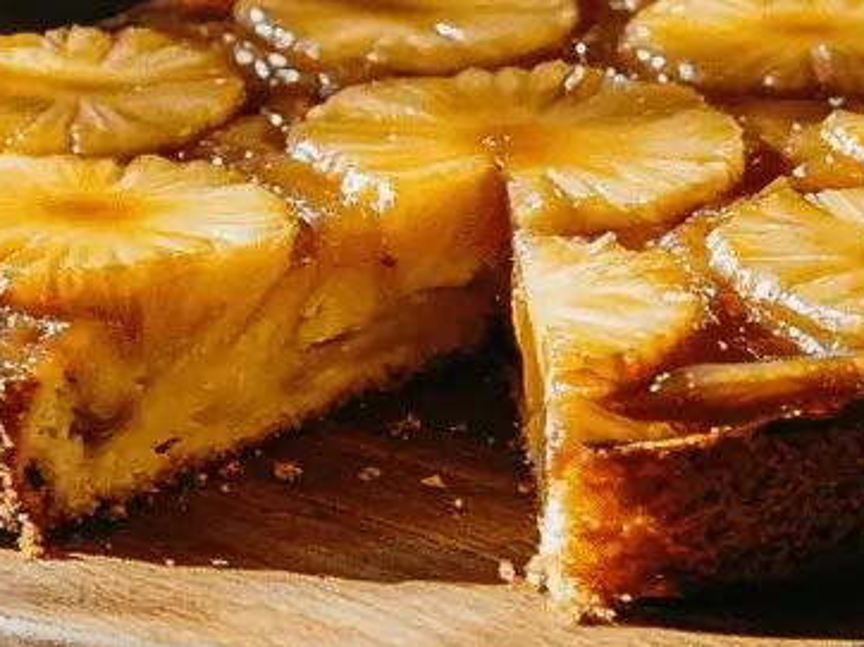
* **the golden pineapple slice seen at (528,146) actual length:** 8cm
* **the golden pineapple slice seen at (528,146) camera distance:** 86cm
